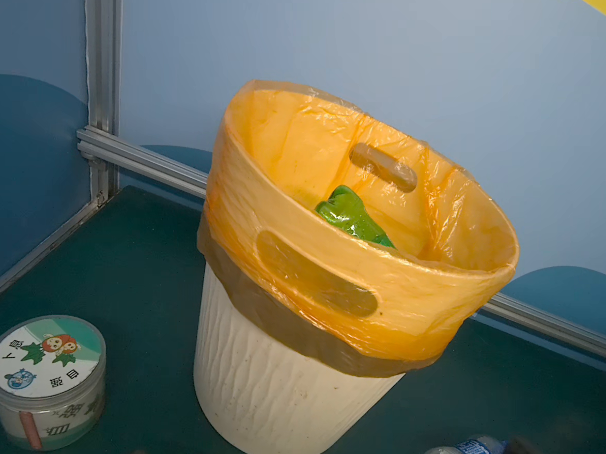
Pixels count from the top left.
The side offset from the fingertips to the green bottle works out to 26 mm right.
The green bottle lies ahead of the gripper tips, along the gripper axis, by 273 mm.
